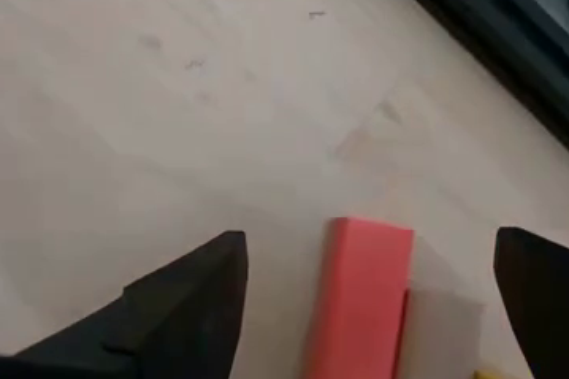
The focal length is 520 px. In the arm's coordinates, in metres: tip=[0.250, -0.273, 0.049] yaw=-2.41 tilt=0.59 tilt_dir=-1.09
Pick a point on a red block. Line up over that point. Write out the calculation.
Red block: at (354, 327)
Where the gripper would land: (331, 257)
Offset right in the image ~ 0.007 m
Offset up in the image ~ -0.021 m
Image right, in the arm's axes = (cos(yaw), sin(yaw)) = (cos(-2.41), sin(-2.41)) = (-0.744, -0.668)
Image up, in the arm's axes = (-sin(yaw), cos(yaw)) = (0.668, -0.744)
Move = offset right * image right + offset up * image up = 0.007 * (-0.744, -0.668) + (-0.021) * (0.668, -0.744) = (-0.019, 0.011) m
Goal = tip + move = (0.250, -0.273) + (-0.019, 0.011) = (0.231, -0.262) m
Distance to move = sqrt((-0.019)**2 + 0.011**2) = 0.022 m
Lined up before the move (within 0.02 m)? 0.022 >= 0.02, so no
